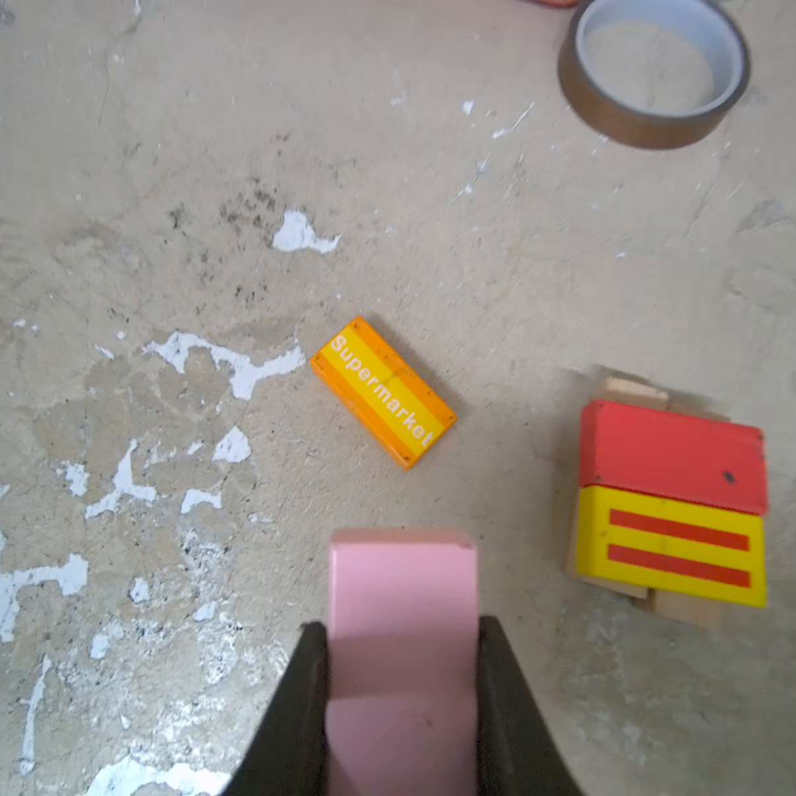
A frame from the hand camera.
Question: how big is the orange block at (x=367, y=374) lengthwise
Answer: 5.7 centimetres.

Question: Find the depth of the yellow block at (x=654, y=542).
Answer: 15.1 centimetres.

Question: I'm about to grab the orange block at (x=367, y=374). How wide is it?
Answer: 2.8 centimetres.

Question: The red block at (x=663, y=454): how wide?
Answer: 2.8 centimetres.

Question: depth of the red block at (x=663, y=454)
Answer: 15.8 centimetres.

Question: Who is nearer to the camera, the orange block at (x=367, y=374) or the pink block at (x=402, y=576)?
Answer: The pink block.

